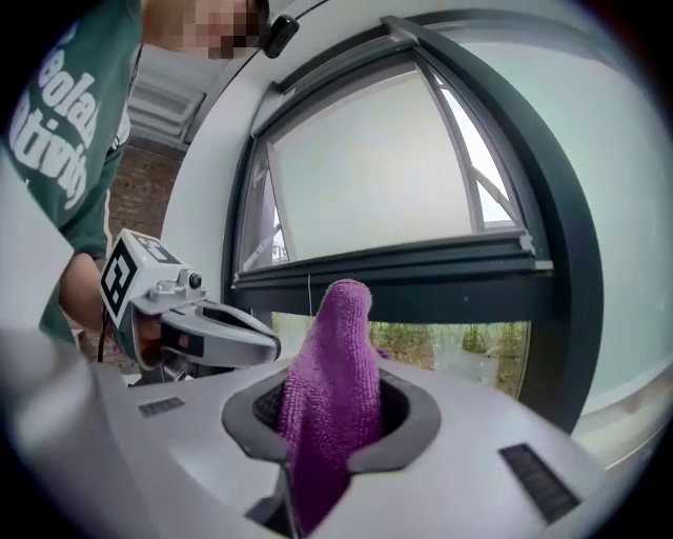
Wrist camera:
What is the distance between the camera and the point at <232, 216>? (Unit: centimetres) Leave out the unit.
56.7
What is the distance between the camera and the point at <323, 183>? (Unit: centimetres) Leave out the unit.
54.9
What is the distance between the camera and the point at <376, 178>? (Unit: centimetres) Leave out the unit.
44.2
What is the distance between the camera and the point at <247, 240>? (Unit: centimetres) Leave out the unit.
58.4
